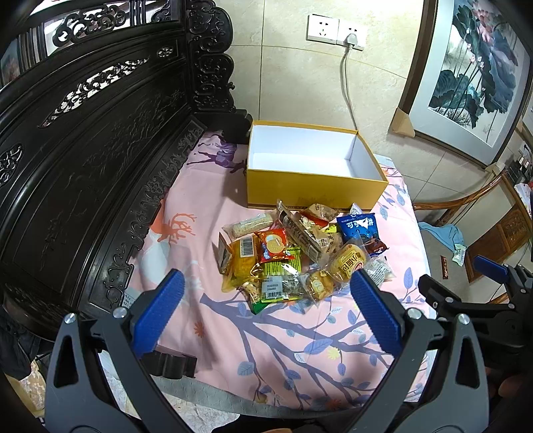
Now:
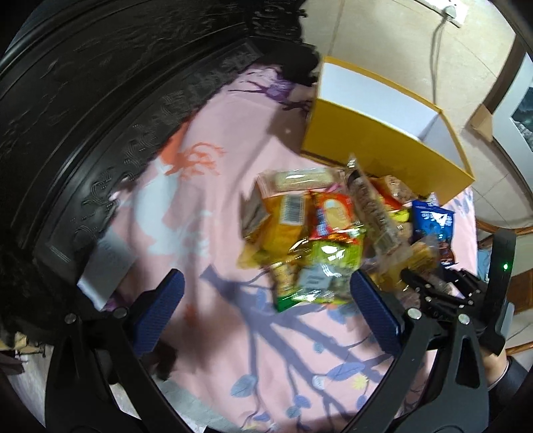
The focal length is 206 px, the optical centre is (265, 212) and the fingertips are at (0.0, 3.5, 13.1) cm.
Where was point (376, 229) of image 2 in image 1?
[305, 246]
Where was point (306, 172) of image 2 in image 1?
[253, 220]
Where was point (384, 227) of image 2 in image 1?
[308, 244]
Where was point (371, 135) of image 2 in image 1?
[291, 182]
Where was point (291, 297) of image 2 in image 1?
[260, 302]
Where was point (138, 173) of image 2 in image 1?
[142, 244]
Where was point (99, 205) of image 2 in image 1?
[121, 269]
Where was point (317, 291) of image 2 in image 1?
[276, 294]
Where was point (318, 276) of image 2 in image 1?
[274, 284]
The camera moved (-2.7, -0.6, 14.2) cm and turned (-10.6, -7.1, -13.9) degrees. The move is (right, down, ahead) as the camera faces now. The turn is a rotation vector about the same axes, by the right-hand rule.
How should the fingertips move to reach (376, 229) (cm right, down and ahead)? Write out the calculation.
Same point in image 1: (305, 246)
Lens distortion: too large to triangulate
Estimated depth ≈ 22.9 cm
Right of the camera ≈ 13.8 cm
Down from the camera ≈ 2.2 cm
Offset = (right, down, depth) − fingertips = (13.8, 2.2, 22.9) − (0.0, 3.5, 13.1) = (13.8, -1.3, 9.8) cm
Would closing now pinch that exact spot? no
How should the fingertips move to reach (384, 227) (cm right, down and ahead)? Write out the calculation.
Same point in image 1: (308, 244)
Lens distortion: too large to triangulate
Estimated depth ≈ 22.1 cm
Right of the camera ≈ 14.5 cm
Down from the camera ≈ 1.9 cm
Offset = (right, down, depth) − fingertips = (14.5, 1.9, 22.1) − (0.0, 3.5, 13.1) = (14.5, -1.6, 9.0) cm
Would closing now pinch that exact spot? no
